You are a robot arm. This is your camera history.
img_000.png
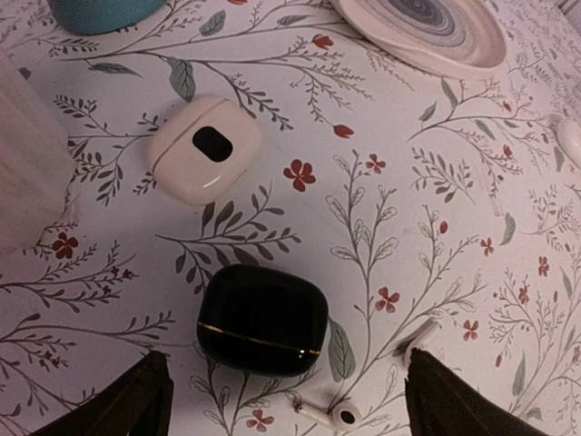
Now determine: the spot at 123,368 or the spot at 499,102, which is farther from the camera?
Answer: spot at 499,102
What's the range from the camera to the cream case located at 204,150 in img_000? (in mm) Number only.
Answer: 130
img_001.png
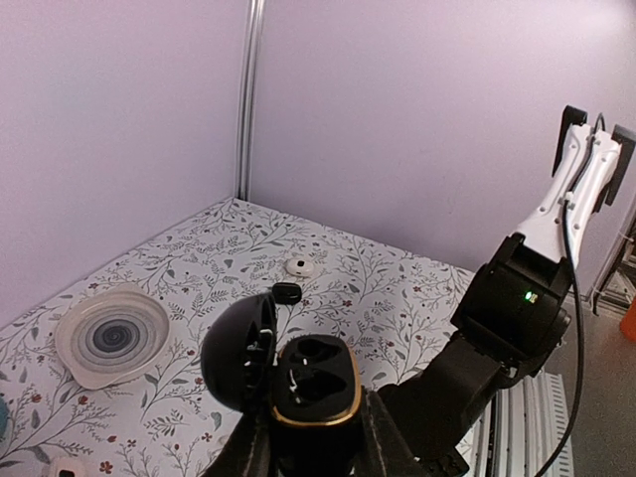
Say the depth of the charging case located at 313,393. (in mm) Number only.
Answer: 77
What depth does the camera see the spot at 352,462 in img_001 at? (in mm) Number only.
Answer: 64
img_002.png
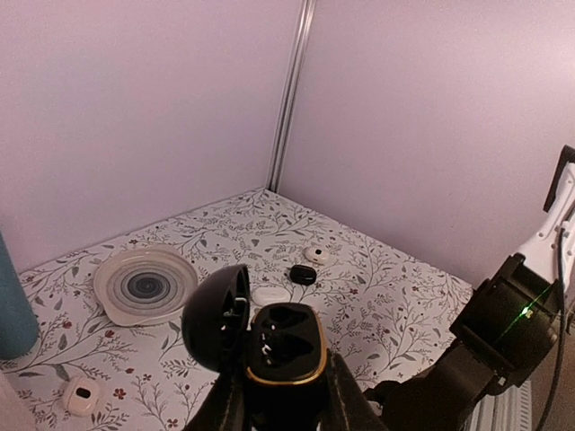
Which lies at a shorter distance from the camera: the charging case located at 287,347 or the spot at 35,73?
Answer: charging case located at 287,347
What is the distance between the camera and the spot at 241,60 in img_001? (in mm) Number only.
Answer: 797
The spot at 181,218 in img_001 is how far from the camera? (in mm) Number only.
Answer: 786
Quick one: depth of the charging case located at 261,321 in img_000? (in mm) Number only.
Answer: 116
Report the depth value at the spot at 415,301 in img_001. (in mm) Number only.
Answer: 627
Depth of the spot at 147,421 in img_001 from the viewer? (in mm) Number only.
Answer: 336
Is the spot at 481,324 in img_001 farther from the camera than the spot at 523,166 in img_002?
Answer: No
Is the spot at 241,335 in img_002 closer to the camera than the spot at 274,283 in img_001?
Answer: Yes
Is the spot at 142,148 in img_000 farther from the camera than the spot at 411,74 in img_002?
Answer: No
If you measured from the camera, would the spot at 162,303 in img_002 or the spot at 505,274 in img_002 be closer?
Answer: spot at 505,274 in img_002
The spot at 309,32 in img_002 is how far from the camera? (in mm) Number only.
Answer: 819
